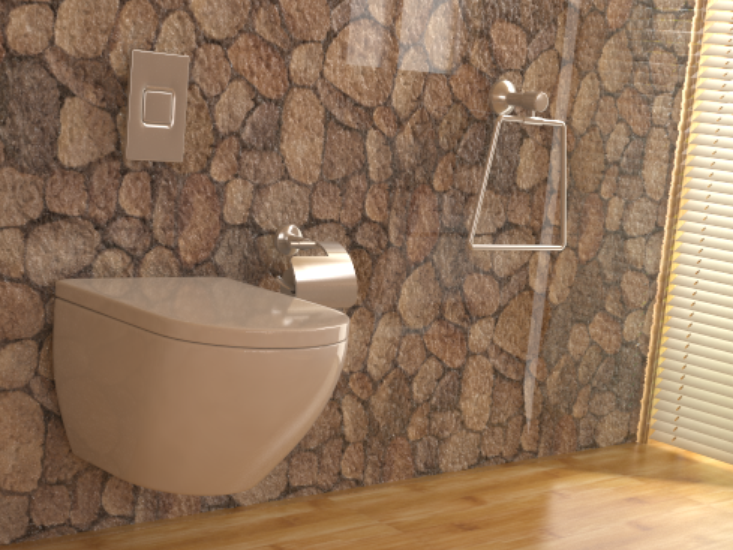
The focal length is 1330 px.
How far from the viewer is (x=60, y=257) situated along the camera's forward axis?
98.3 inches

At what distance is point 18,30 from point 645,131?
5.71ft

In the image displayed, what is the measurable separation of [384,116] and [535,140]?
488 mm

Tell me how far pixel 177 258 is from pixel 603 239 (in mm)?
1282

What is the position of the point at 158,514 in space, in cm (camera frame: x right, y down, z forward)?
(-42, 49, 272)

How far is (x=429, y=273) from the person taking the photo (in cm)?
309

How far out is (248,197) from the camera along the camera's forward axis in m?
2.74

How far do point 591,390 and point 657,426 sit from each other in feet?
1.01

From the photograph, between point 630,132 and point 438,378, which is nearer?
point 438,378

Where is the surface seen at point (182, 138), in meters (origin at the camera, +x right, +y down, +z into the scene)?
(-0.35, -0.26, 2.60)

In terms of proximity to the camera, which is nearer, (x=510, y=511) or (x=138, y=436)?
(x=138, y=436)

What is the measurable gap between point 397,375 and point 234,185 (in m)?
0.64

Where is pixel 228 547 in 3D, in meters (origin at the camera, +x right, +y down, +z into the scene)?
(-0.27, 0.54, 2.63)

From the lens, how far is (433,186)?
3053 millimetres

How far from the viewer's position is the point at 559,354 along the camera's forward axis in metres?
3.44

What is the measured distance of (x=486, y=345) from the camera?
3.25 m

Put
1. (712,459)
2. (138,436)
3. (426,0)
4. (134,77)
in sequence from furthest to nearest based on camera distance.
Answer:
(712,459) > (426,0) > (134,77) > (138,436)

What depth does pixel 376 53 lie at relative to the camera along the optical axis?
2.89 m

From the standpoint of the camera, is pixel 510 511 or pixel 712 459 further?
pixel 712 459

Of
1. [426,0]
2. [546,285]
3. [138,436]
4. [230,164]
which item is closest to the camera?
[138,436]

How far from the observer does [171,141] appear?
8.50ft

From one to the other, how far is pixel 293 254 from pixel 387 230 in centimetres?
27

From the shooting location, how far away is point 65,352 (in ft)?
8.11
